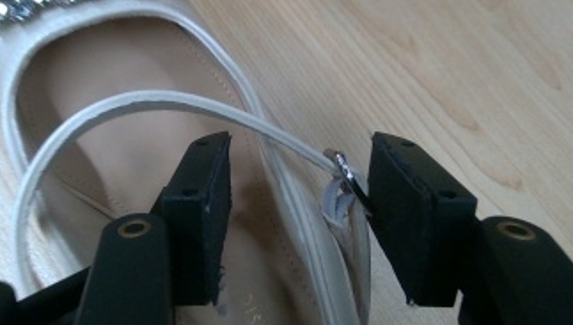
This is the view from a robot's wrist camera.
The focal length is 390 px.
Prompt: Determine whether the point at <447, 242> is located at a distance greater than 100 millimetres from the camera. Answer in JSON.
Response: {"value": false}

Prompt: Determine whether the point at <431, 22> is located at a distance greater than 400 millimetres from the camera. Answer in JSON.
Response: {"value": false}

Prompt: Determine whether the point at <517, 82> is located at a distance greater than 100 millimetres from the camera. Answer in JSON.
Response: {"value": true}

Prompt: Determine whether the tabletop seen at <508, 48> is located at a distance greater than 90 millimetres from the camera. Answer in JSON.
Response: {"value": true}

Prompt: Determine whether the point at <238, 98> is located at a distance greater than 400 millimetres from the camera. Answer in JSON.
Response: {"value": false}

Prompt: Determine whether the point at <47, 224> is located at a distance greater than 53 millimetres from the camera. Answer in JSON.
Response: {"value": true}

